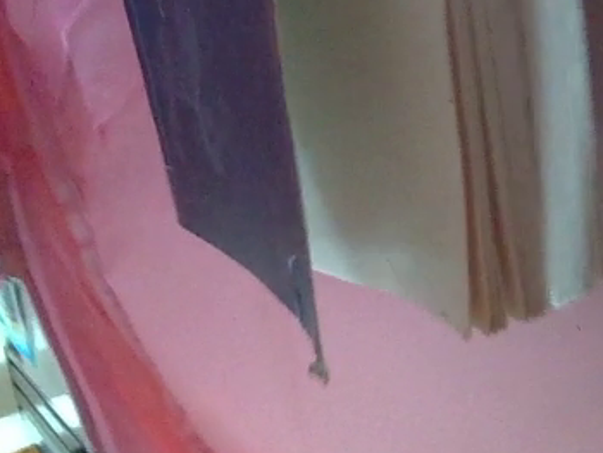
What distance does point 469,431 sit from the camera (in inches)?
7.19

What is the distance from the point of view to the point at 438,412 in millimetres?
191

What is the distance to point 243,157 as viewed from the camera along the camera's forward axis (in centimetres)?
13.4

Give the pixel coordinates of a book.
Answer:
(445,74)

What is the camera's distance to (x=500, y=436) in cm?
17.4

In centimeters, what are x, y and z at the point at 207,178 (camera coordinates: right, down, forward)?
(-2.1, -1.1, 15.7)

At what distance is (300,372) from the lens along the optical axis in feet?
0.801

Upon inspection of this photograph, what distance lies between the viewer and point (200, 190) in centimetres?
16.3

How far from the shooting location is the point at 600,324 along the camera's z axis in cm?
14.3

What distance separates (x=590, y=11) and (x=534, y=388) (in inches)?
3.43

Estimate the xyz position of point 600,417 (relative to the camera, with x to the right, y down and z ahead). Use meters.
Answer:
(0.068, 0.043, 0.148)

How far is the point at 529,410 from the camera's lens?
0.536 ft

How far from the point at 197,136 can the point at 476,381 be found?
95 millimetres
